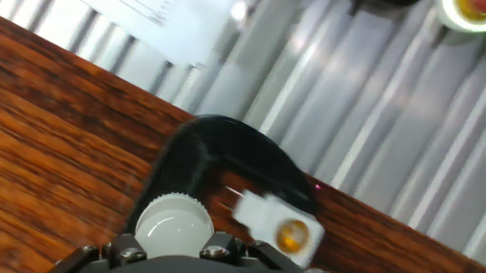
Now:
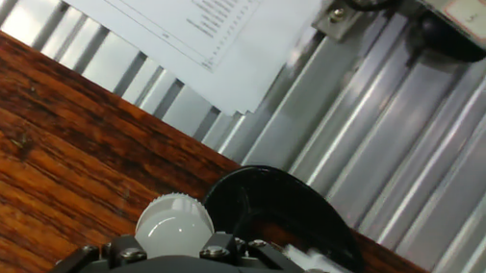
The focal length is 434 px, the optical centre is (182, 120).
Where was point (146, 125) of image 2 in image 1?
[103, 81]
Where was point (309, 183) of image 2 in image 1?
[264, 131]
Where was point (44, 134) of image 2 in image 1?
[4, 94]
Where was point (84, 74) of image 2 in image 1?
[38, 32]
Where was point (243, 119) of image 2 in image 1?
[194, 71]
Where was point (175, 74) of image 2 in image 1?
[127, 30]
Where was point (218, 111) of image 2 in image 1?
[171, 65]
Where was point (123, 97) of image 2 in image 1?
[78, 54]
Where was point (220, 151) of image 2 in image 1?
[176, 103]
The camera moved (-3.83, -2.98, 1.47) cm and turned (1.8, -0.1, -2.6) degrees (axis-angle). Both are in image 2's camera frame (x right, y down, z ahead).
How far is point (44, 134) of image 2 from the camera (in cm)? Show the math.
Same point in image 1: (4, 94)
Lens distortion: small
Corrected for the turn = (4, 94) rotated by (-1.8, 0.1, 2.6) degrees = (6, 100)
Parallax in x = 6 − 44 = -38 px
Pixels from centre = 6 − 182 = -176 px
Depth = (focal length × move right − pixels from centre × move ahead) ÷ parallax = (434 × (-3.83) − (-176) × 1.47) ÷ (-38) = (-1662.22 − (-258.72)) ÷ (-38) = -1403.5 ÷ (-38) = 36.9 cm
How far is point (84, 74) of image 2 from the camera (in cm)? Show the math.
Same point in image 1: (38, 32)
Lens distortion: small
Corrected for the turn = (38, 32) rotated by (-1.8, 0.1, 2.6) degrees = (44, 40)
Parallax in x = 44 − 84 = -40 px
Pixels from centre = 44 − 182 = -138 px
Depth = (focal length × move right − pixels from centre × move ahead) ÷ parallax = (434 × (-3.83) − (-138) × 1.47) ÷ (-40) = (-1662.22 − (-202.86)) ÷ (-40) = -1459.36 ÷ (-40) = 36.5 cm
